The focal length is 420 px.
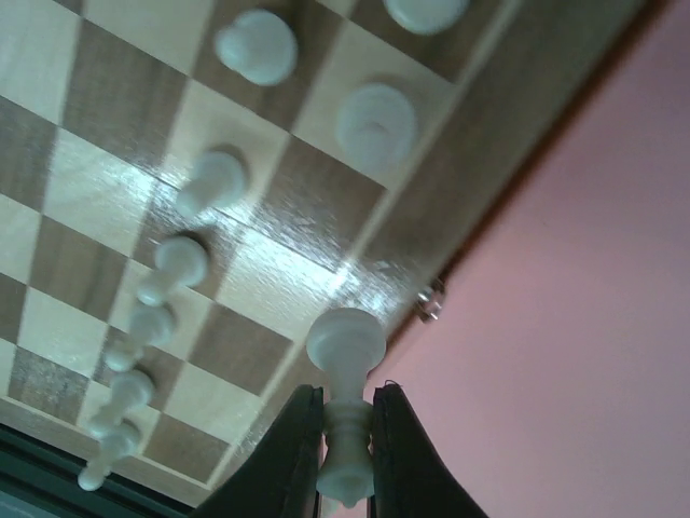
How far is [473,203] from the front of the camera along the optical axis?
11.5 cm

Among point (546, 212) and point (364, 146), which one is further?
point (546, 212)

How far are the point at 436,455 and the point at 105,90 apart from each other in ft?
0.390

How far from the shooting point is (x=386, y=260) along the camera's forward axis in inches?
4.94

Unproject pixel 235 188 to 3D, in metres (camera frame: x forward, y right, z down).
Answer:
(0.115, -0.030, -0.019)

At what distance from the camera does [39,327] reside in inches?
6.03

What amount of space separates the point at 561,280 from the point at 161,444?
0.554 feet

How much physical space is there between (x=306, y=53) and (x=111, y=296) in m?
0.103

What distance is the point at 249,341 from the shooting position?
0.145 meters

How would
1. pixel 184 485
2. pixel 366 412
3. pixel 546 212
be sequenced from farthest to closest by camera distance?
pixel 184 485 → pixel 546 212 → pixel 366 412

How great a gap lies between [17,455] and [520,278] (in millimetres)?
282

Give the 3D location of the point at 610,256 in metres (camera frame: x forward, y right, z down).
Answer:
(0.137, 0.087, -0.001)

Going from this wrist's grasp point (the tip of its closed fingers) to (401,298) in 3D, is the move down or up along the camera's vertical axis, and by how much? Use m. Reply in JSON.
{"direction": "up", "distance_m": 0.022}

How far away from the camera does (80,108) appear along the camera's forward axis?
115 millimetres

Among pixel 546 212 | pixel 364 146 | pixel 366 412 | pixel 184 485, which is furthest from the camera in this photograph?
pixel 184 485

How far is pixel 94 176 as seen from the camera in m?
0.124

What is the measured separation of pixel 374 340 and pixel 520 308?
71mm

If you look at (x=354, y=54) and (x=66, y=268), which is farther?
(x=66, y=268)

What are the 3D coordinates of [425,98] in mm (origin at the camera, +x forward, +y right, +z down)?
(104, 20, -39)

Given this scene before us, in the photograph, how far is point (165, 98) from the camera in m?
0.112

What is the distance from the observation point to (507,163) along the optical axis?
109 mm

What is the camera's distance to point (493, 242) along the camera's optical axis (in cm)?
14.0

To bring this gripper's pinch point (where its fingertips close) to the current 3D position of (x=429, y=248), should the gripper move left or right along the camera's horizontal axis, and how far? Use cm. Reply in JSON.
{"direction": "right", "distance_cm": 2.3}

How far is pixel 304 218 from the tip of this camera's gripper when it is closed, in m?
0.054

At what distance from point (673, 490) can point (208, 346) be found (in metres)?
0.202

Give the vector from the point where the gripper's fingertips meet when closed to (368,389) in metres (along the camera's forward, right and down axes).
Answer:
(0.075, 0.008, 0.019)

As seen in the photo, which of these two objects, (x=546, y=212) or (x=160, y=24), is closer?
(x=160, y=24)
